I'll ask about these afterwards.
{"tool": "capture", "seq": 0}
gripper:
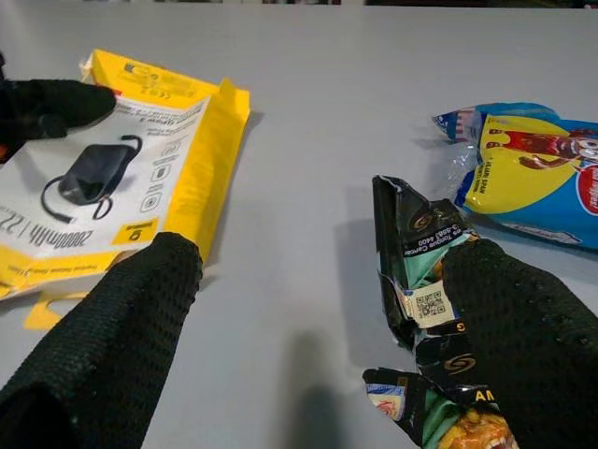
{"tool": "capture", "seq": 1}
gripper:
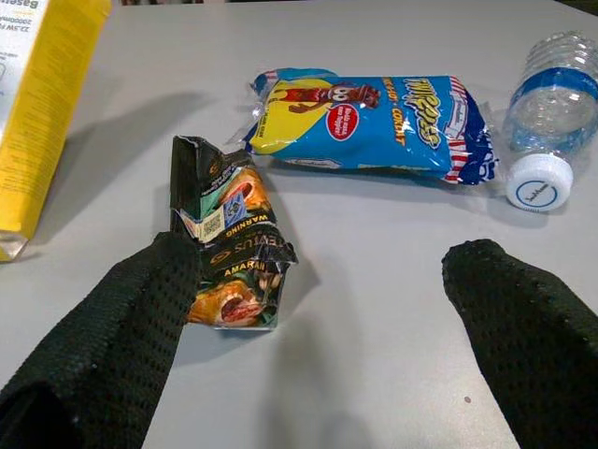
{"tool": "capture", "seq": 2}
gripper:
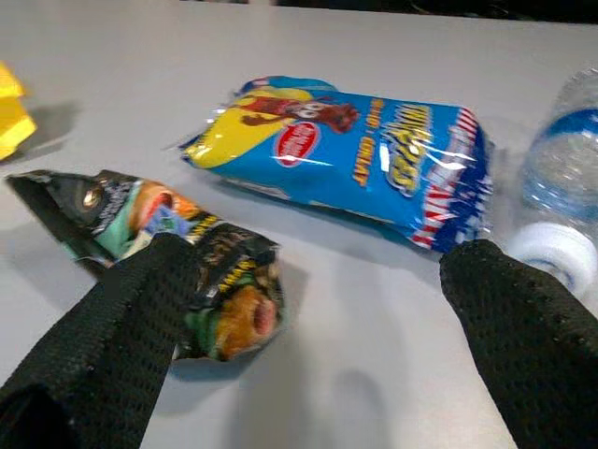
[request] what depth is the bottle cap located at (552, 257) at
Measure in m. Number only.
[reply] 0.140
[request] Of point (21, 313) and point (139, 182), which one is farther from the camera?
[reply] point (139, 182)
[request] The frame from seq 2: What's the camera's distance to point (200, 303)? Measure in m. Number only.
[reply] 0.117
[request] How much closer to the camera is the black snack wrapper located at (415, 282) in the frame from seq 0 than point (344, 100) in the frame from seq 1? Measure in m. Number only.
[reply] 0.074
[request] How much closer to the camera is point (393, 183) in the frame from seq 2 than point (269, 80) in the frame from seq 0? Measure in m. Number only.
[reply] 0.205
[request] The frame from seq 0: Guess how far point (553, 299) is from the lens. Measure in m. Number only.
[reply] 0.067
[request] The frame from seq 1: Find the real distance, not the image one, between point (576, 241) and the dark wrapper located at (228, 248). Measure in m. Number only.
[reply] 0.177
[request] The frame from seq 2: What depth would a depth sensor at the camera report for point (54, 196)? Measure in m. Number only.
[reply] 0.160
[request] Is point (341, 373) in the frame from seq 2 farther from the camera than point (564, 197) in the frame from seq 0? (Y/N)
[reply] N.
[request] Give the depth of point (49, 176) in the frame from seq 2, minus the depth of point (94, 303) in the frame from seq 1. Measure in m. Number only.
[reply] 0.097
